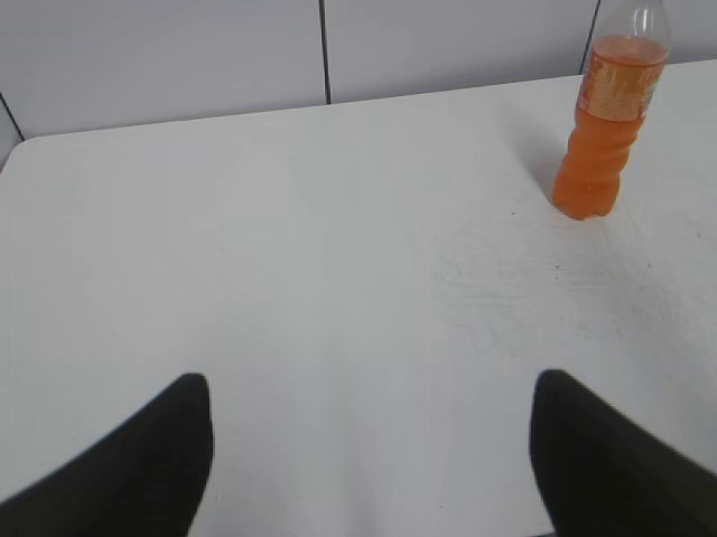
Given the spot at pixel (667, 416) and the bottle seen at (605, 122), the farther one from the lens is the bottle seen at (605, 122).
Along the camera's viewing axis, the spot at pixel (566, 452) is 10.1 centimetres out.
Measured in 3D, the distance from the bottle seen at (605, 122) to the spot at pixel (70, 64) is 58.9 centimetres.
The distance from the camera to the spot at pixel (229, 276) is 50.2 centimetres.
